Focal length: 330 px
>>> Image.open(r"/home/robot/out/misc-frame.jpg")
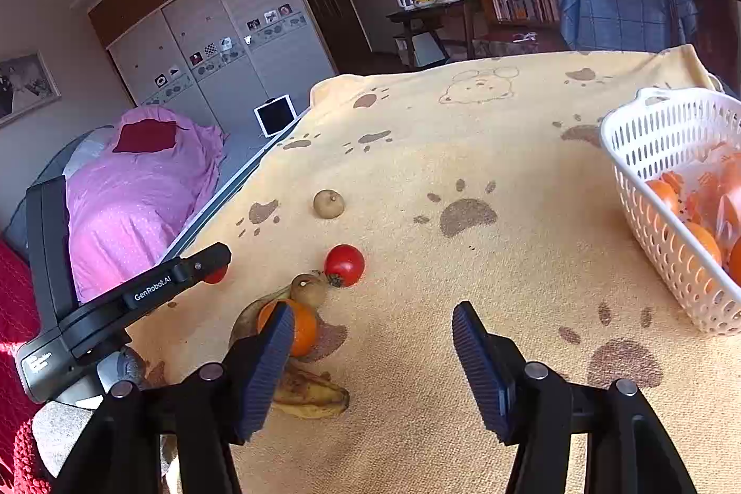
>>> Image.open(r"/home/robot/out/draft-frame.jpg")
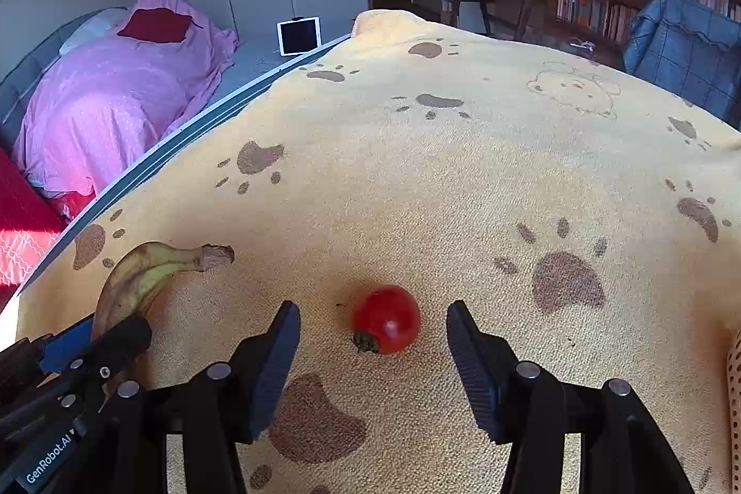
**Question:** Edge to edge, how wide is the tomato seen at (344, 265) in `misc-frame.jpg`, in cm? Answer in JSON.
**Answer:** {"result_cm": 2.8}

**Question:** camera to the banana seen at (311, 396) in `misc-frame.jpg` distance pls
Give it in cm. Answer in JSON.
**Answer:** {"result_cm": 15.4}

